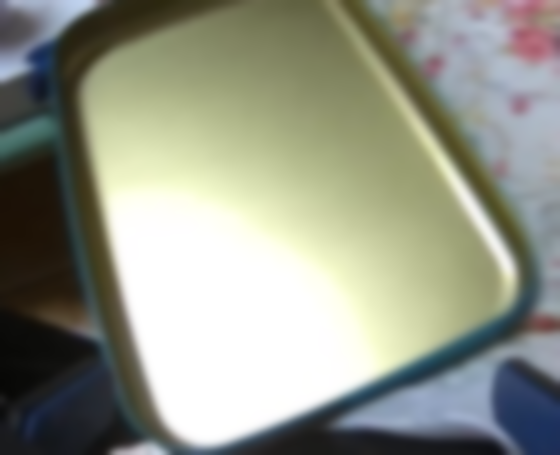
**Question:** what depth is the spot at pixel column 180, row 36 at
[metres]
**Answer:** approximately 0.381 m

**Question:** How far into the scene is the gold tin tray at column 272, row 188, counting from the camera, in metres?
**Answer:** approximately 0.313 m

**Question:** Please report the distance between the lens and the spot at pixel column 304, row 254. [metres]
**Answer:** approximately 0.293 m

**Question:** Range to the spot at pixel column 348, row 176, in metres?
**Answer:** approximately 0.310 m

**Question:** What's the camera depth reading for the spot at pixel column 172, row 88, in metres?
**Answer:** approximately 0.358 m

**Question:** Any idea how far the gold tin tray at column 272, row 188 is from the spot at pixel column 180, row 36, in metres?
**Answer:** approximately 0.144 m

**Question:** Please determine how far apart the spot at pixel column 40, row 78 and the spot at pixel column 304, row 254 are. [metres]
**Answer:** approximately 0.253 m

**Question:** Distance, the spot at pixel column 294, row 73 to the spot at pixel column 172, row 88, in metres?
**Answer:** approximately 0.077 m

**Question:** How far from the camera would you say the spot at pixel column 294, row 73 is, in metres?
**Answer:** approximately 0.351 m

